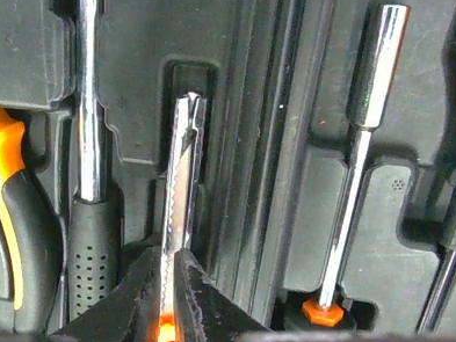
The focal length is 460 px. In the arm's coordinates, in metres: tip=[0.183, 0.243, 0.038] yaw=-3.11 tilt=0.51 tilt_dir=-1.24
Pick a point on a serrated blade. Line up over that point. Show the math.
Serrated blade: at (186, 147)
Going straight down, the gripper lands at: (171, 245)
Error right in the image: about 0.005 m
Error up in the image: about 0.036 m
Image right, in the arm's axes = (cos(yaw), sin(yaw)) = (cos(-3.11), sin(-3.11)) = (-1.000, -0.032)
Image up, in the arm's axes = (-sin(yaw), cos(yaw)) = (0.032, -1.000)
Move = error right * image right + error up * image up = 0.005 * (-1.000, -0.032) + 0.036 * (0.032, -1.000) = (-0.004, -0.036) m
New position = tip + move = (0.183, 0.243) + (-0.004, -0.036) = (0.179, 0.207) m
Length of the move = sqrt((-0.004)^2 + (-0.036)^2) = 0.036 m
Lined up already (within 0.02 m)? 0.036 >= 0.02, so no
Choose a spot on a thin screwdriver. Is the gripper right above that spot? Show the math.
Thin screwdriver: at (382, 41)
Going straight down, the gripper lands at: (171, 245)
Error right in the image: about 0.059 m
Error up in the image: about 0.067 m
Image right, in the arm's axes = (cos(yaw), sin(yaw)) = (cos(-3.11), sin(-3.11)) = (-1.000, -0.032)
Image up, in the arm's axes = (-sin(yaw), cos(yaw)) = (0.032, -1.000)
Move = error right * image right + error up * image up = 0.059 * (-1.000, -0.032) + 0.067 * (0.032, -1.000) = (-0.057, -0.069) m
New position = tip + move = (0.183, 0.243) + (-0.057, -0.069) = (0.126, 0.174) m
Length of the move = sqrt((-0.057)^2 + (-0.069)^2) = 0.089 m
Lined up (within 0.02 m)? 0.089 >= 0.02, so no
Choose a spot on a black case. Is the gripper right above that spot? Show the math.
Black case: at (246, 16)
Going straight down, the gripper lands at: (171, 245)
Error right in the image: about 0.022 m
Error up in the image: about 0.073 m
Image right, in the arm's axes = (cos(yaw), sin(yaw)) = (cos(-3.11), sin(-3.11)) = (-1.000, -0.032)
Image up, in the arm's axes = (-sin(yaw), cos(yaw)) = (0.032, -1.000)
Move = error right * image right + error up * image up = 0.022 * (-1.000, -0.032) + 0.073 * (0.032, -1.000) = (-0.020, -0.074) m
New position = tip + move = (0.183, 0.243) + (-0.020, -0.074) = (0.163, 0.169) m
Length of the move = sqrt((-0.020)^2 + (-0.074)^2) = 0.077 m
Lined up (within 0.02 m)? 0.077 >= 0.02, so no
